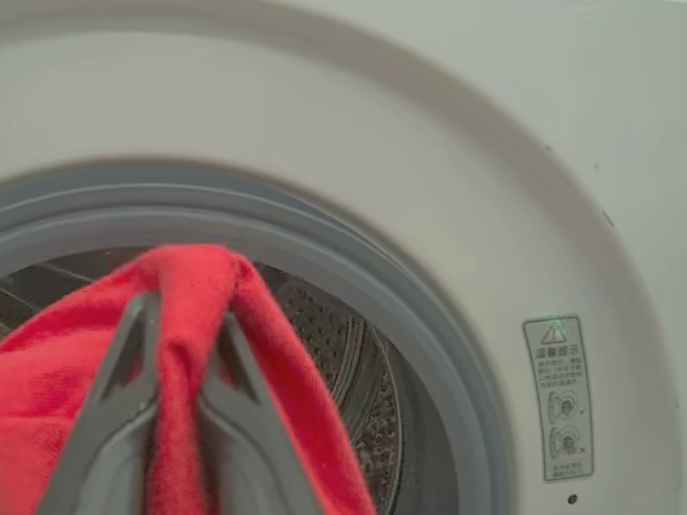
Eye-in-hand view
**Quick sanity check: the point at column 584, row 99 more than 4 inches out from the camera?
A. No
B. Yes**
B

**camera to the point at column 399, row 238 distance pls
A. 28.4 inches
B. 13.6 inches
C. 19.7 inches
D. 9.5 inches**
D

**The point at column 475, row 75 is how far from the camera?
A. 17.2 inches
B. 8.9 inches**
B

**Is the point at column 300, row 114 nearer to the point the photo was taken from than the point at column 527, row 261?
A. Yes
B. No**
A

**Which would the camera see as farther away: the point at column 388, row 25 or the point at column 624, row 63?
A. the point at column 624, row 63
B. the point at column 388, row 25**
A

